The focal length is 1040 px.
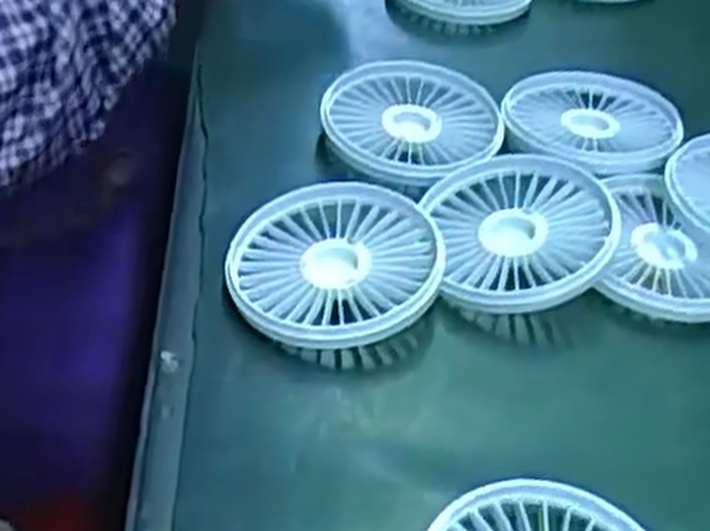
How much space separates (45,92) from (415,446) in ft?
0.746

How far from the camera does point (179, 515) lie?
353 millimetres

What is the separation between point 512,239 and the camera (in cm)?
45.6

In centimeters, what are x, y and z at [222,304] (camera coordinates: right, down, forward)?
(-5.4, 1.6, 42.7)

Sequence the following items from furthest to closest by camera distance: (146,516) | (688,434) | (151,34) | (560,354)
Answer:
(151,34) > (560,354) > (688,434) > (146,516)

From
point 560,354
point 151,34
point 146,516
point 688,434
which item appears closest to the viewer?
point 146,516

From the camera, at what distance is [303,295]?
0.427 metres

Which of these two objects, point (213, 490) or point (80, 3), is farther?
point (80, 3)

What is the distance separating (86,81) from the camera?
19.23 inches

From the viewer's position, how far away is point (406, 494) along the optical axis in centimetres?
36.8

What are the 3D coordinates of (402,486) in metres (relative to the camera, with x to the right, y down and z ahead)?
(0.017, 0.078, 0.370)

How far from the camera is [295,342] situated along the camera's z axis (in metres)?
0.408

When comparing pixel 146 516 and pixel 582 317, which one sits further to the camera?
pixel 582 317

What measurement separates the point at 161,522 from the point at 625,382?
0.189 meters

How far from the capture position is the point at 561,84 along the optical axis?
1.851ft

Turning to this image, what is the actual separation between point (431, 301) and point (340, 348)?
46 mm

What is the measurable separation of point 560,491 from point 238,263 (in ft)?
0.551

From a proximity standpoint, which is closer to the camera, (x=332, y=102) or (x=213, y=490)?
(x=213, y=490)

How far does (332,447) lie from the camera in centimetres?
38.1

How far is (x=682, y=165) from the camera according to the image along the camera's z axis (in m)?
0.498

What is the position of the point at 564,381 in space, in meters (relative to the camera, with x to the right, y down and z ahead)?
(0.084, 0.046, 0.416)

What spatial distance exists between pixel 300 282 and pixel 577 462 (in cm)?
13.4

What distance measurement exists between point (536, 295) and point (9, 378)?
0.372 m
